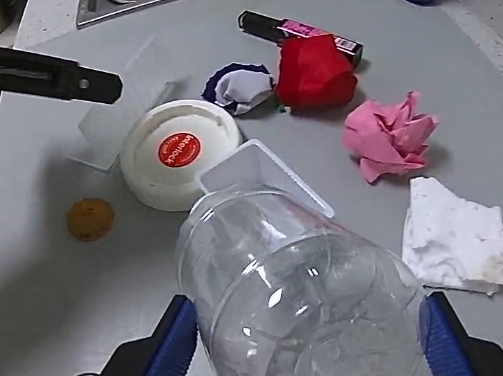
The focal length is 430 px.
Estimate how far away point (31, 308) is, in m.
0.250
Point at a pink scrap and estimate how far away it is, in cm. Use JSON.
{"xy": [388, 136], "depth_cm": 28.2}
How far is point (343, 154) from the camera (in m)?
0.326
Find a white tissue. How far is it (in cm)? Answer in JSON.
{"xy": [453, 239], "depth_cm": 26.5}
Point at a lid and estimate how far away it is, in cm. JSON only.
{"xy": [175, 140], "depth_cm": 32.2}
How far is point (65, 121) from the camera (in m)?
0.343
